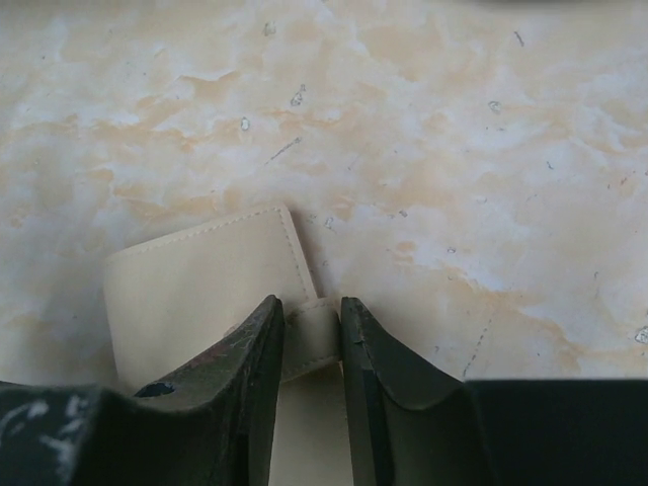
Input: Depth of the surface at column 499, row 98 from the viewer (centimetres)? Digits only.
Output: 16.9
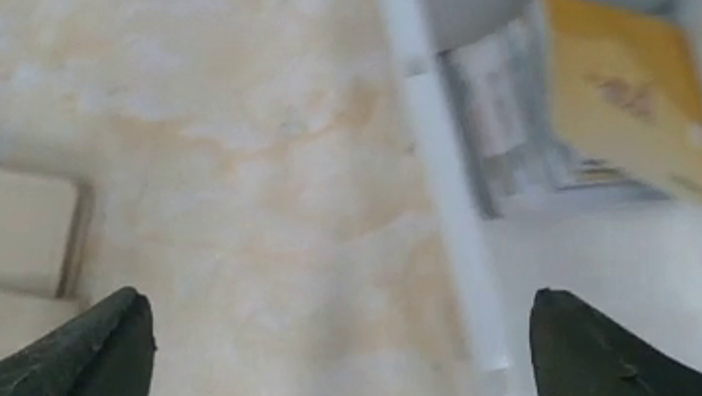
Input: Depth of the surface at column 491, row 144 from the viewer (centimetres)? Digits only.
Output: 25.1
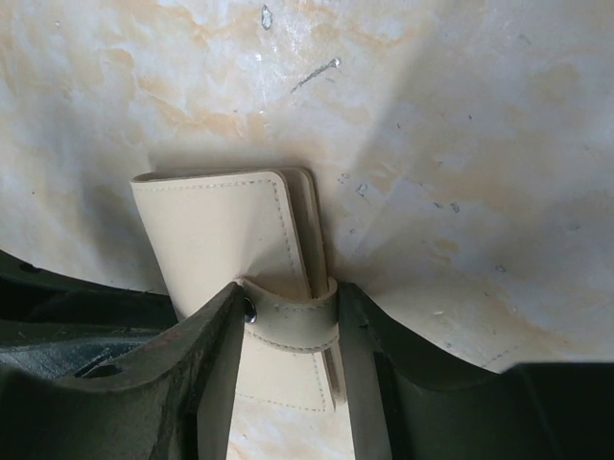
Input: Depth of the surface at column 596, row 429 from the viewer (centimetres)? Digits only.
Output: 3.1
